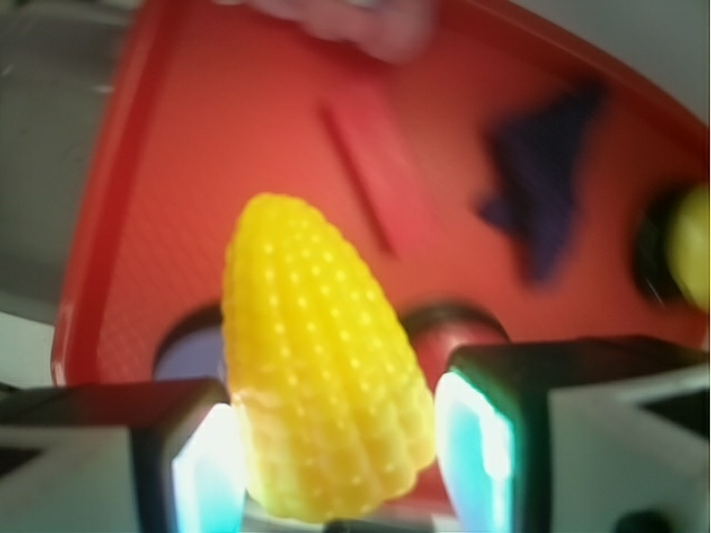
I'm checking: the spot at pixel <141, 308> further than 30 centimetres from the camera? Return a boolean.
false
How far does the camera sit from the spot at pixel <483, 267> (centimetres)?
21.3 centimetres
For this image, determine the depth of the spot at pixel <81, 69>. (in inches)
7.0 inches
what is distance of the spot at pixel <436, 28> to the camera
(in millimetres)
188 millimetres
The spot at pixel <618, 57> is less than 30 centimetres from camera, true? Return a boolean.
true
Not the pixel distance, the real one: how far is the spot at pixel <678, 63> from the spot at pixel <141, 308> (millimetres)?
360 millimetres
